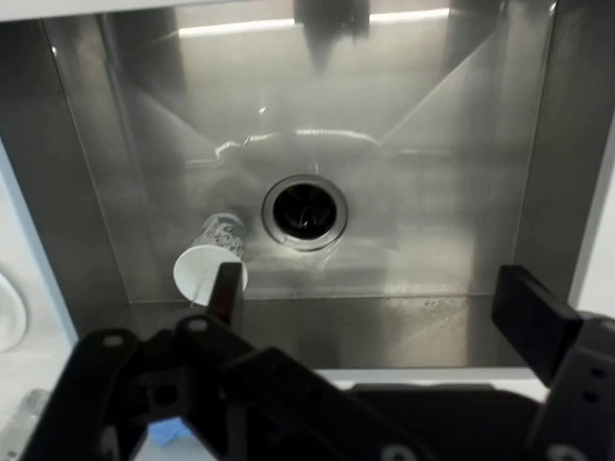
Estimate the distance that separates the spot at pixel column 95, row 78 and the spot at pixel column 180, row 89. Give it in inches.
3.9 in
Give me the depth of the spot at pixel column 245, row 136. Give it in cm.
57.0 cm
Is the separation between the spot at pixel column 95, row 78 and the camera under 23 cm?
No
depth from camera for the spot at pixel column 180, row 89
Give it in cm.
54.4 cm
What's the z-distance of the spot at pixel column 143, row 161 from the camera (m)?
0.587 m
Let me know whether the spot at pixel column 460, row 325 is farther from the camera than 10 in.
Yes
